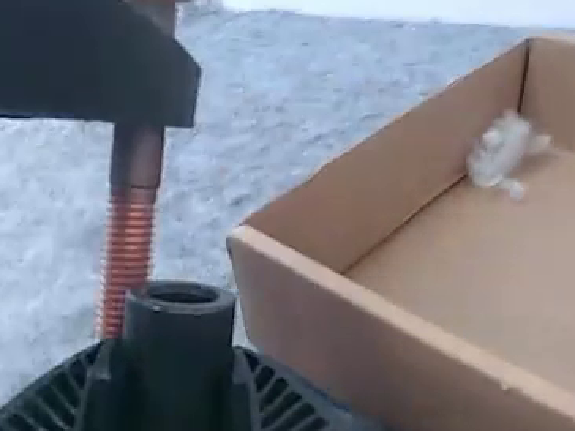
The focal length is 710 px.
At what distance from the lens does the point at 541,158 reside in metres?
0.272

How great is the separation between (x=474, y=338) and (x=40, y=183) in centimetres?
20.3

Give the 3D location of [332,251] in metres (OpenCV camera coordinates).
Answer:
(0.014, 0.011, 0.219)

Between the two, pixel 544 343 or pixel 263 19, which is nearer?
pixel 544 343

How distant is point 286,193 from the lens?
0.644ft

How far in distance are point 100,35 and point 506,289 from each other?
155mm

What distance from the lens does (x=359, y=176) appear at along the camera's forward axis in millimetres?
219

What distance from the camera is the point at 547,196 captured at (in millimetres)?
252

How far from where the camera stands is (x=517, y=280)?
0.216 meters

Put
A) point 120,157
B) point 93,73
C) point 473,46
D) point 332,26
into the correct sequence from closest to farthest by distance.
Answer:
1. point 93,73
2. point 120,157
3. point 473,46
4. point 332,26

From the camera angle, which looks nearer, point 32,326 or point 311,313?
point 311,313

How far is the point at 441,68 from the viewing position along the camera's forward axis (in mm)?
391

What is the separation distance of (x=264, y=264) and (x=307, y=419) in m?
0.071

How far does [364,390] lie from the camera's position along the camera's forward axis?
0.167 m

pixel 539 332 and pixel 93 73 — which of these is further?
pixel 539 332

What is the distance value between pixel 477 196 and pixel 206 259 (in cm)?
9.7

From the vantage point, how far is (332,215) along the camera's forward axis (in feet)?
0.703

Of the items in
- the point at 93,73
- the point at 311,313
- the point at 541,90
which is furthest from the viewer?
the point at 541,90

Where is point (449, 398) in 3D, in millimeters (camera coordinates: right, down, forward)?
(32, 37, 146)

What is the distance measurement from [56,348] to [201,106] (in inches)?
7.66

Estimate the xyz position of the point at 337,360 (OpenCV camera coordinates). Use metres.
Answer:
(0.012, 0.034, 0.170)

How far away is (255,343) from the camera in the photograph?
19.6cm
